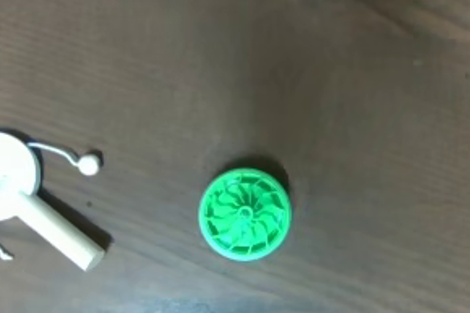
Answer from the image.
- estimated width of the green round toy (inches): 2.0
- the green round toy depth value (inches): 11.7
